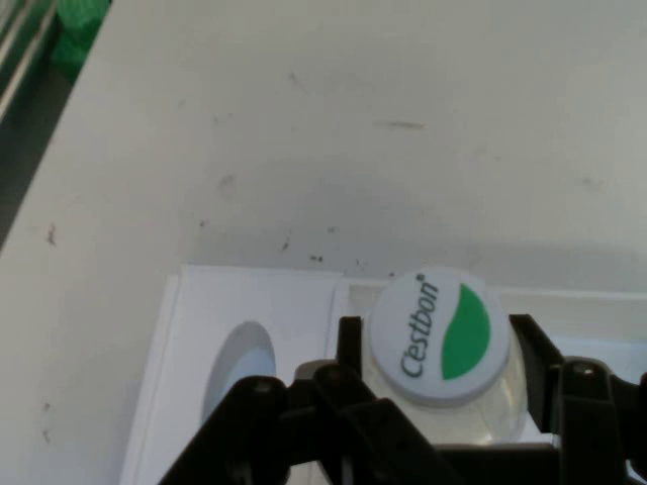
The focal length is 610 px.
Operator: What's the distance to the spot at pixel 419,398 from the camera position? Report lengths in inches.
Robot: 5.8
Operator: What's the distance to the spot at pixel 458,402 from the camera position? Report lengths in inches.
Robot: 5.8
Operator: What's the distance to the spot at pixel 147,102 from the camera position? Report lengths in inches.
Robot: 21.0
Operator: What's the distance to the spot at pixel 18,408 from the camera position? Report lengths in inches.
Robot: 17.2
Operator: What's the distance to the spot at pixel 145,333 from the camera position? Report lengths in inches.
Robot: 17.4
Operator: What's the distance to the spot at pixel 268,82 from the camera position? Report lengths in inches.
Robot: 20.3
